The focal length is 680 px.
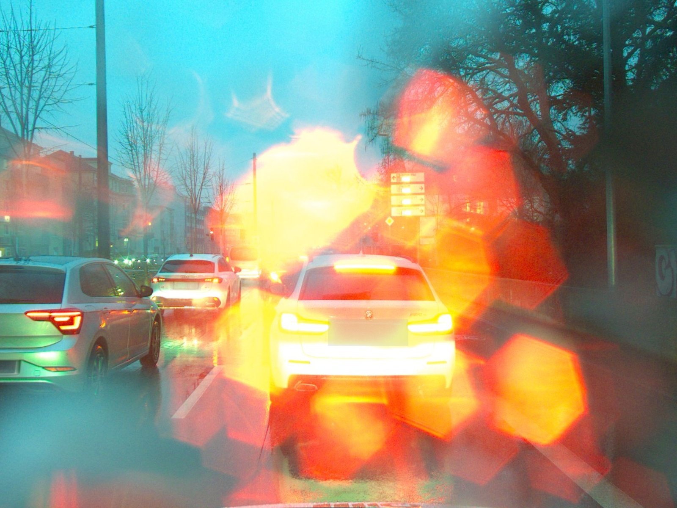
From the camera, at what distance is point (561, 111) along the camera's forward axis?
48.8ft

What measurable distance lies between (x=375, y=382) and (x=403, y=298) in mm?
756

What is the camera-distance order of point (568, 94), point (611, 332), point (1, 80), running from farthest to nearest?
point (568, 94) > point (1, 80) > point (611, 332)

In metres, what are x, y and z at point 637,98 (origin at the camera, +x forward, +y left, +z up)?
(12.97, -5.66, 2.80)

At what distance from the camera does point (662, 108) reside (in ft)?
36.2

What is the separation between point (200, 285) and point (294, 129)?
21120mm

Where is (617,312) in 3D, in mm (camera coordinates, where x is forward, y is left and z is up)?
(10740, -4363, -874)

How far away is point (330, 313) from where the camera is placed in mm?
6091

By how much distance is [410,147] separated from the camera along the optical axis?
100 ft

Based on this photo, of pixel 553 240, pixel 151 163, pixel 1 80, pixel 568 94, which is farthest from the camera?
pixel 151 163

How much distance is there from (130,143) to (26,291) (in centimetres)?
1881

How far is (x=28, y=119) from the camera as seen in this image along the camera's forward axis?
539 inches

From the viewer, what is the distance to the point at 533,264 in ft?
61.3

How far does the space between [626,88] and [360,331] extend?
11132 millimetres

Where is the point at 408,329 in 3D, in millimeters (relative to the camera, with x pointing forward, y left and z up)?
(6151, -629, -644)

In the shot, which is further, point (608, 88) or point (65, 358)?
point (608, 88)

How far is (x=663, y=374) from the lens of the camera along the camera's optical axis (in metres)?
9.37

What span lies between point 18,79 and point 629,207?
40.7ft

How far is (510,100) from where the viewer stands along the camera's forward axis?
22.0 meters

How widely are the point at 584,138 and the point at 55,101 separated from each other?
37.4 ft

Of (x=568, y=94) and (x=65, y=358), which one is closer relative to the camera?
(x=65, y=358)

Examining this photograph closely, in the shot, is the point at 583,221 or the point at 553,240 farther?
the point at 553,240

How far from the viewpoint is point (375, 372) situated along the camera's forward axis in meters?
6.07
